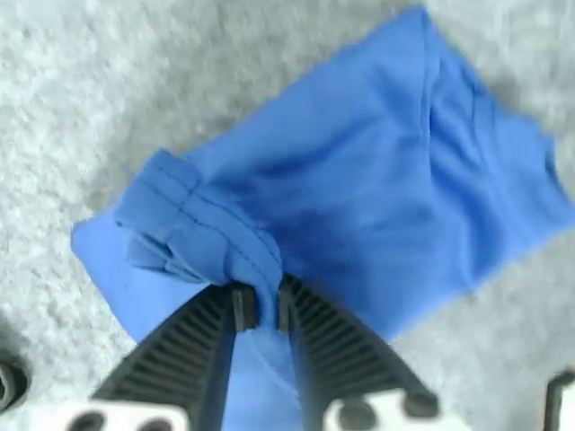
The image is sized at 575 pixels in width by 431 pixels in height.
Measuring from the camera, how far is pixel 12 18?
0.174 metres

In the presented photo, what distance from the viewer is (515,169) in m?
0.169

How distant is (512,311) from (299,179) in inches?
5.51

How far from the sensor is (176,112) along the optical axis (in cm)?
18.5

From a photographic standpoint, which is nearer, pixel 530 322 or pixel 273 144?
pixel 273 144

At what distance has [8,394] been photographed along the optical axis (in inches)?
8.21

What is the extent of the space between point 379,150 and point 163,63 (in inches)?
3.98

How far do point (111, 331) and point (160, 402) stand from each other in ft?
0.551

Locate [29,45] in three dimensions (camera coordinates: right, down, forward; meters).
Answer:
(-0.112, -0.075, 0.178)

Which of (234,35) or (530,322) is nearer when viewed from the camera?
(234,35)

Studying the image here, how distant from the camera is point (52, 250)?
21.3cm

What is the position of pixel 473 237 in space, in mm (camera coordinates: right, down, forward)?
(82, 9, 177)

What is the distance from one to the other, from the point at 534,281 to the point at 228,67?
18.4cm

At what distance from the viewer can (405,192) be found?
170mm

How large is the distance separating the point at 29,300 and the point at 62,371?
48 millimetres

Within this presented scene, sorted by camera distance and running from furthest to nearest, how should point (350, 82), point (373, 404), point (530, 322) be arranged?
point (530, 322) → point (350, 82) → point (373, 404)

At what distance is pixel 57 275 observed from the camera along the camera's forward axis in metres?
0.217

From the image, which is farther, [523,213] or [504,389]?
[504,389]

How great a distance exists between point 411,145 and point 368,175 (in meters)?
0.021

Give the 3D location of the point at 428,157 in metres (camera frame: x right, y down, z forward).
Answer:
(0.059, -0.025, 0.168)

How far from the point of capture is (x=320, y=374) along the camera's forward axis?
89mm

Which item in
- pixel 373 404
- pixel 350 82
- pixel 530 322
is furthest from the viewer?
pixel 530 322

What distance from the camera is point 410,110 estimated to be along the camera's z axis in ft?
0.534
